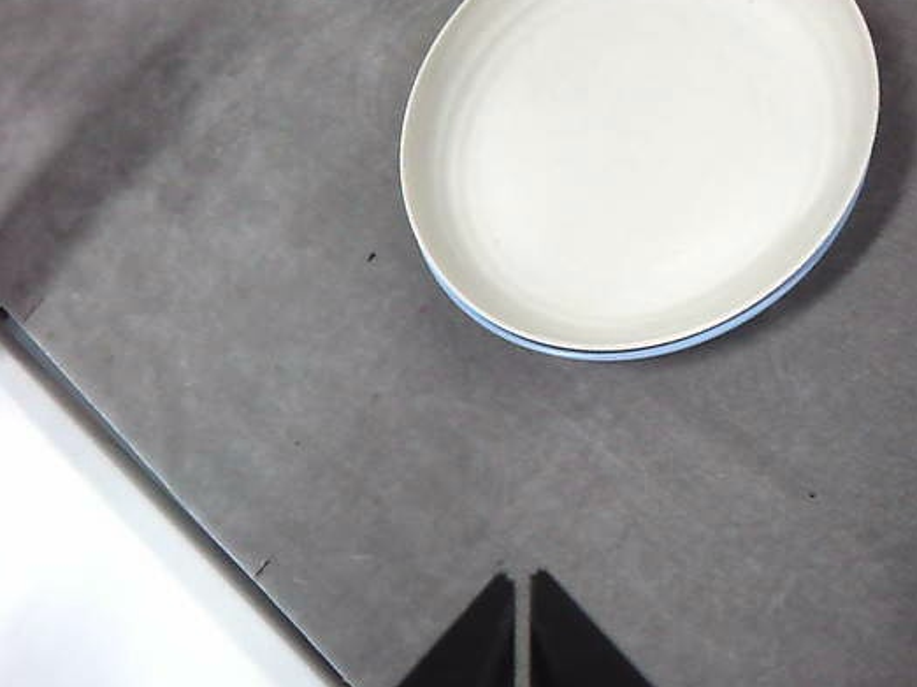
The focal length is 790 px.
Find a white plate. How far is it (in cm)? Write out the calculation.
Location: (635, 160)
Edge pixels: (401, 173), (863, 173)
Span in the image = 863 − 401 = 462 px
True span ≈ 19.7 cm
Depth = focal length × true span ÷ span in the image = 790 × 19.7 ÷ 462 = 33.7 cm
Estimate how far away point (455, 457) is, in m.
0.352
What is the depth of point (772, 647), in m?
0.294
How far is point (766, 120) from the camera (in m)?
0.342
